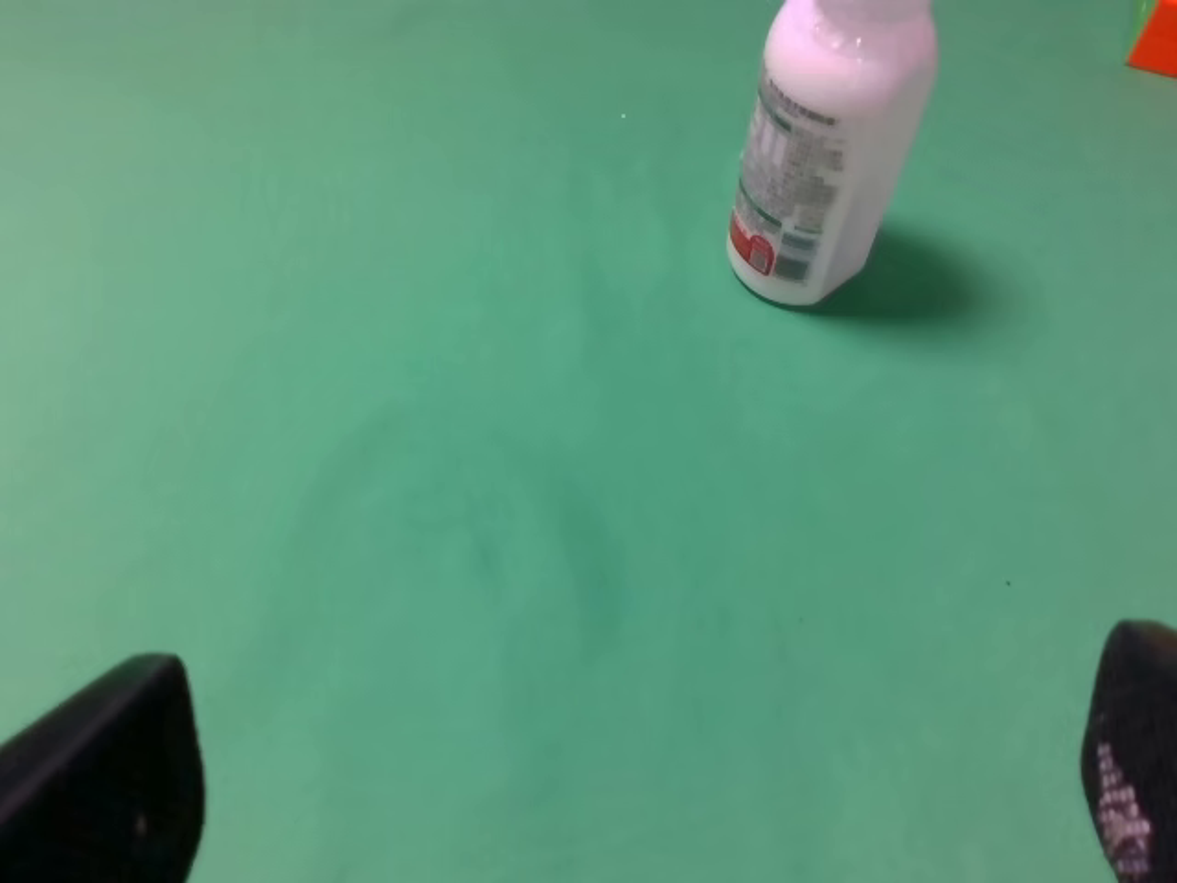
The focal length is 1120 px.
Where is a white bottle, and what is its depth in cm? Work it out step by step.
Pixel: (848, 74)
Opposite edges: (750, 130), (902, 162)
Span in the image = sqrt((902 - 750)^2 + (162 - 130)^2) = 155 px
Physical span: about 5.4 cm
Distance from the camera = focal length * physical span / span in the image = 1120 * 5.4 / 155 = 39.0 cm
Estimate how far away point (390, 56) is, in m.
0.523
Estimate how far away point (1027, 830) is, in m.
0.346
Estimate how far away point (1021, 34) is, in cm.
55.0
